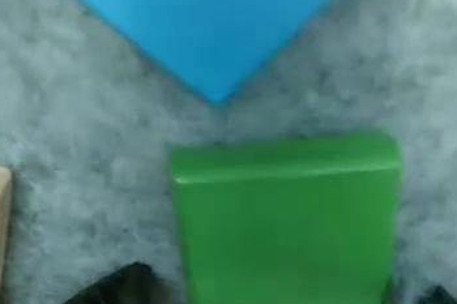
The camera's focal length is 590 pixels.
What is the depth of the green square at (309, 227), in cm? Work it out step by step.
True size ≈ 3.5 cm
Endpoints: (179, 241), (393, 219)
Apparent size = √((393 − 179)² + (241 − 219)²) = 215 px
Depth = focal length × true size ÷ apparent size = 590 × 3.5 ÷ 215 = 9.6 cm
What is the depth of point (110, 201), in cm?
10.7
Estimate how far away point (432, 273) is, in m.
0.11
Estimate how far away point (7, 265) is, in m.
0.12
